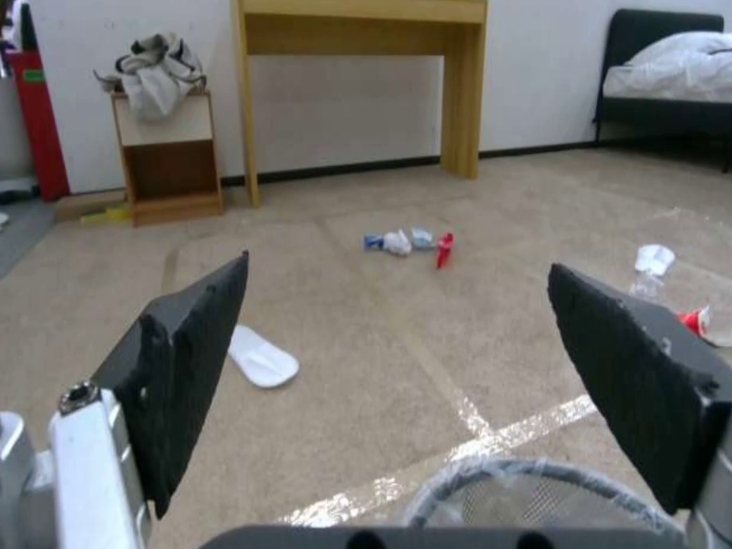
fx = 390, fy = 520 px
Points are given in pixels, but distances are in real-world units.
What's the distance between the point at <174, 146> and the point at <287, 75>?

~0.7 metres

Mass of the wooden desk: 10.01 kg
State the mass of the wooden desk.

The wooden desk has a mass of 10.01 kg.

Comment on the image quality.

Evenly lit but slightly soft

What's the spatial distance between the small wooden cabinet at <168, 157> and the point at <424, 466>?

~1.8 metres

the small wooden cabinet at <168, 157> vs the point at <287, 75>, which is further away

The point at <287, 75>

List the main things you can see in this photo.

There is a wooden desk, a small cabinet with cloth on top, part of a bed, a mesh basket, a white slipper-shaped item, scattered litter and two dark gripper fingers.

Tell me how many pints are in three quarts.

There are six pints in three quarts.

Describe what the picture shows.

A robot gripper reaches into a room with a beige floor scattered with litter, with a wooden desk, a small cabinet and a bed along the white wall.

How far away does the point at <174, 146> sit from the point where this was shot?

~1.9 metres

